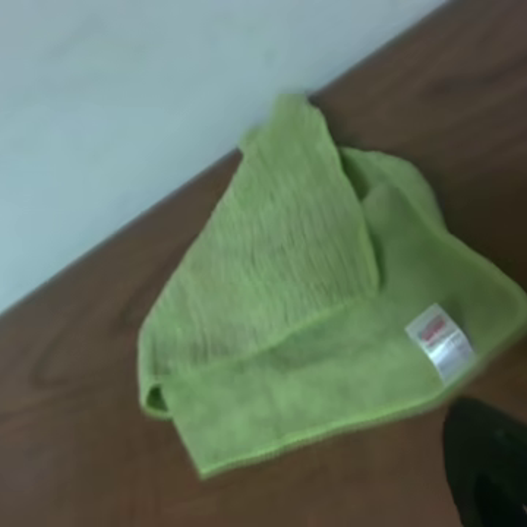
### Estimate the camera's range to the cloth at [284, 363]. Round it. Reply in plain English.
It's roughly 29 centimetres from the lens.

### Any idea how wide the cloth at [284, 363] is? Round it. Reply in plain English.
Somewhere near 21 centimetres.

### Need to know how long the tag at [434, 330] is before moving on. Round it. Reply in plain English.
That's around 3 centimetres.

